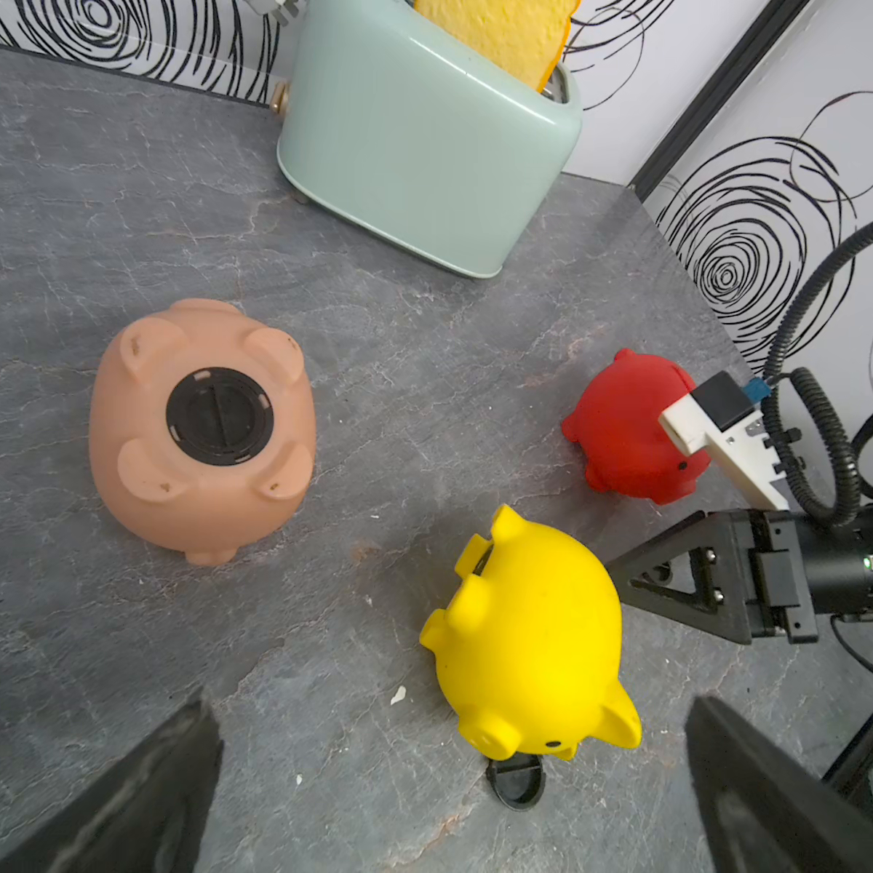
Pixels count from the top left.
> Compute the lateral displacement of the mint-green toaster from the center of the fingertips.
left by 2.1 cm
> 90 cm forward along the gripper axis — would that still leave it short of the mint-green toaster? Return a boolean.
false
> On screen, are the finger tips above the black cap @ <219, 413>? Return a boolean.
false
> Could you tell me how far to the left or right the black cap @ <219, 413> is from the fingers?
left by 10.4 cm
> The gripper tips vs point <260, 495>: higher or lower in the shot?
lower
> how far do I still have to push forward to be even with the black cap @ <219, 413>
14.0 cm
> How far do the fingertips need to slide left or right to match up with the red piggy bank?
right by 14.8 cm
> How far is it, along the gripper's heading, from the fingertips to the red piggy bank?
27.5 cm
